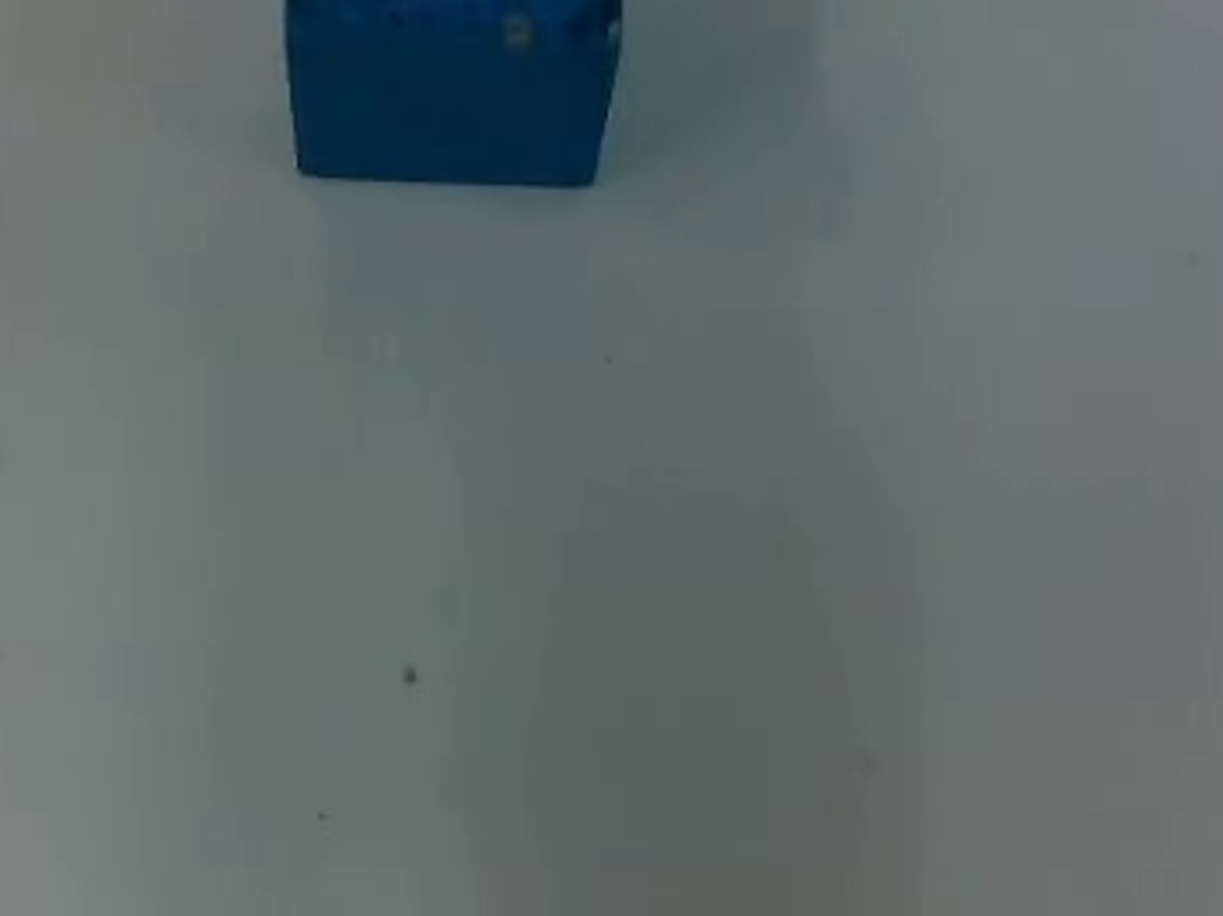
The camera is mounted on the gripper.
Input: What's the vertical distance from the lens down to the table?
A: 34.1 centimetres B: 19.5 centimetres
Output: A: 34.1 centimetres
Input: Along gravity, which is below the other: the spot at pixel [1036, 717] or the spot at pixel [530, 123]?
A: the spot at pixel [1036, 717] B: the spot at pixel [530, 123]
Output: A: the spot at pixel [1036, 717]
